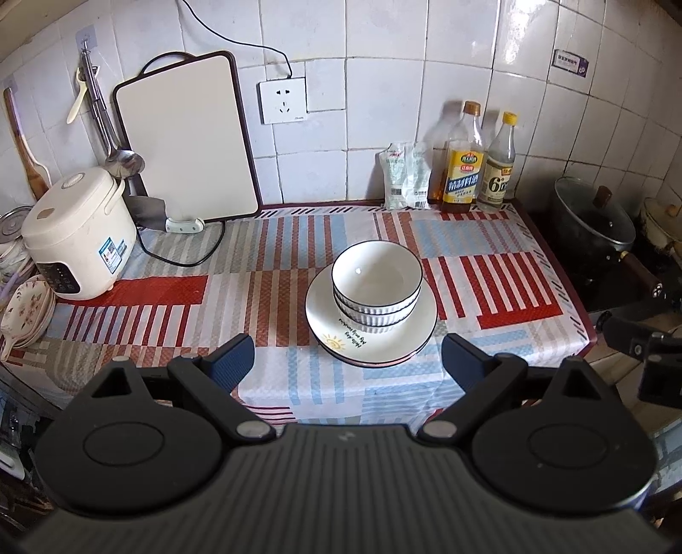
[request] how far apart the spot at [396, 286] and the spot at [226, 83]
(Unit: millimeters) No need to be exact. Reply in plain English.
[reply] About 460 millimeters.
[request] What is the depth value of the spot at [319, 183] (millimeters)? No need to be exact. Reply in plain English.
[reply] Estimated at 689 millimeters.
[request] the depth at the spot at [293, 203] (millimeters)? No need to be exact. Reply in plain English.
[reply] Around 714 millimeters.
[request] Using depth, how far is the spot at [74, 252] from the spot at [319, 183] (millimeters)? No need to be exact. Reply in plain English.
[reply] It comes to 538 millimeters.
[request] From the camera's point of view, which is nearer: the spot at [125, 435] or the spot at [74, 252]? Reply in plain English.
[reply] The spot at [125, 435] is closest.
[request] What is the depth value of the spot at [360, 300] (millimeters)? No need to be exact. Reply in plain English.
[reply] Estimated at 418 millimeters.
